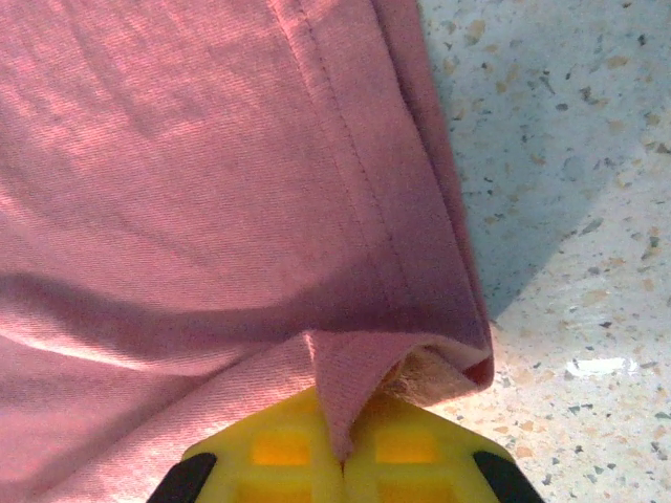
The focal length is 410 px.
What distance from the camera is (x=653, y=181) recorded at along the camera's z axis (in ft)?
0.27

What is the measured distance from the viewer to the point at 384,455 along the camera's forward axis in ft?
0.23

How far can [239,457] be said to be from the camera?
63 millimetres

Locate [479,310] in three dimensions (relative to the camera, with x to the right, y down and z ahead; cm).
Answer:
(3.5, 1.3, 10.0)

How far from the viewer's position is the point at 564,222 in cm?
9.0

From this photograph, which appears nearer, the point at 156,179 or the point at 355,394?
the point at 355,394

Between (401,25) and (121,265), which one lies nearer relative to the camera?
(401,25)

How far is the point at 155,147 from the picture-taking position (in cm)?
11.4

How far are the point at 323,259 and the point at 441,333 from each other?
0.04 metres

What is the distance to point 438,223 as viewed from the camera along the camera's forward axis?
0.316ft

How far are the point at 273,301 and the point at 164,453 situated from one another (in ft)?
0.23

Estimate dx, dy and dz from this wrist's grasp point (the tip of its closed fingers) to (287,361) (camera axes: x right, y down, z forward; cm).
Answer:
(-1.5, -0.5, 2.4)

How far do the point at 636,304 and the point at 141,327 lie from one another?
0.14 meters

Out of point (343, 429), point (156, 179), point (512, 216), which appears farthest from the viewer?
point (156, 179)

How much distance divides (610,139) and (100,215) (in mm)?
137

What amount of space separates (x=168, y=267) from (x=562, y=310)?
10.9cm

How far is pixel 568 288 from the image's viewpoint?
0.09 m

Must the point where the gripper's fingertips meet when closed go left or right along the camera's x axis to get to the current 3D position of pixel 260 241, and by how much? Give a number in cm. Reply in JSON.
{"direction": "left", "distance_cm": 2.2}

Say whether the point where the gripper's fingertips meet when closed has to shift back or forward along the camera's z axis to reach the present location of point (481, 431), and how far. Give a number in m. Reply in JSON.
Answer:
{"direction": "forward", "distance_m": 0.019}

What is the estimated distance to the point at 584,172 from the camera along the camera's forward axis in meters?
0.09

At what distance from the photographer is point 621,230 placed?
0.09 m

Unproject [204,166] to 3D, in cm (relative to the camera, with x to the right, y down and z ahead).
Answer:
(-3.6, -2.4, 11.1)

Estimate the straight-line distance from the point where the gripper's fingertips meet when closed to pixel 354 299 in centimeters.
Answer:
2.9

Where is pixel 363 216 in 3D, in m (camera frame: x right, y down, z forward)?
(0.007, -0.010, 0.102)

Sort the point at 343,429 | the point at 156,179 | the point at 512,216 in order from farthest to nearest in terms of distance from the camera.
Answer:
1. the point at 156,179
2. the point at 512,216
3. the point at 343,429

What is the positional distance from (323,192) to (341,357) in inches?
1.61

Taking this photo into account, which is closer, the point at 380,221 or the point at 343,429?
the point at 343,429
